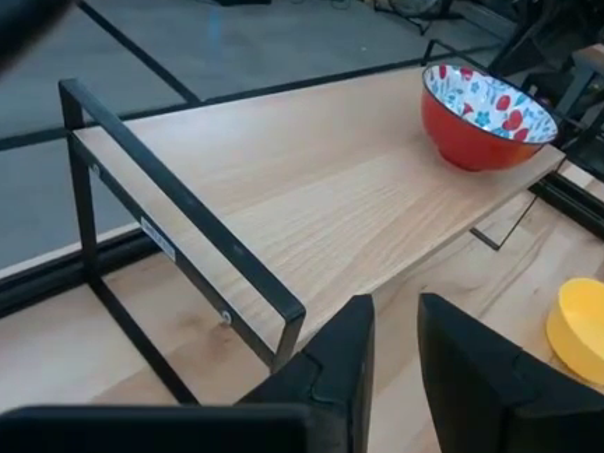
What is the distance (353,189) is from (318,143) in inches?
2.21

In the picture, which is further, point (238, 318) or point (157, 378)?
point (157, 378)

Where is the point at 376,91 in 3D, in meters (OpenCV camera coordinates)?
(0.075, -0.133, 0.446)

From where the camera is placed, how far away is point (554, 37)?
37.0 cm

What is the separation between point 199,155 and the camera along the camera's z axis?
308 mm

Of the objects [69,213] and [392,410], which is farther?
[69,213]

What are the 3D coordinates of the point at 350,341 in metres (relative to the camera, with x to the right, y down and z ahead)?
(0.008, 0.020, 0.077)

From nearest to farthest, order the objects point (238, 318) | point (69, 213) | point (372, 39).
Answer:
point (238, 318) → point (69, 213) → point (372, 39)

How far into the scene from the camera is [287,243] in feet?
0.870

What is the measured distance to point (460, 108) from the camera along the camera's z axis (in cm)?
40.2

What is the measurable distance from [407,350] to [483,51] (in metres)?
4.427

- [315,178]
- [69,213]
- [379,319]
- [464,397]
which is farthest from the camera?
[69,213]

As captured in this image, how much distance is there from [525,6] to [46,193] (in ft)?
5.541

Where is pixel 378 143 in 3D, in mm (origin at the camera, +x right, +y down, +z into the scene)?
(64, -69, 374)

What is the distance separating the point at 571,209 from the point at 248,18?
3.144 metres

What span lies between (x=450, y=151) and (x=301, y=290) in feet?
0.638

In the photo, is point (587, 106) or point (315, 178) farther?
point (587, 106)

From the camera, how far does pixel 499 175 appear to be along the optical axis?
1.255ft

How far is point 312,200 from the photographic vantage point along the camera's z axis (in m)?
0.299

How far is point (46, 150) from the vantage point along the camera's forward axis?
1866mm

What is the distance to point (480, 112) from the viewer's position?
402 millimetres

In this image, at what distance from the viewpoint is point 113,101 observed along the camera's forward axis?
220.1cm

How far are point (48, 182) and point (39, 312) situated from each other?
1555 mm
